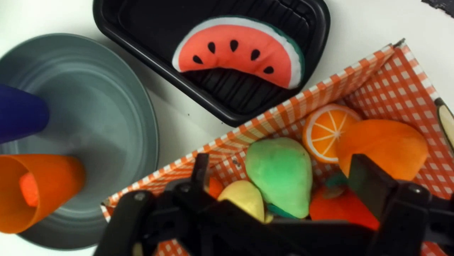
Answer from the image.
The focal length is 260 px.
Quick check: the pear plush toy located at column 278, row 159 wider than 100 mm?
No.
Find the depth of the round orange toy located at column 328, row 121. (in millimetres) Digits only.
232
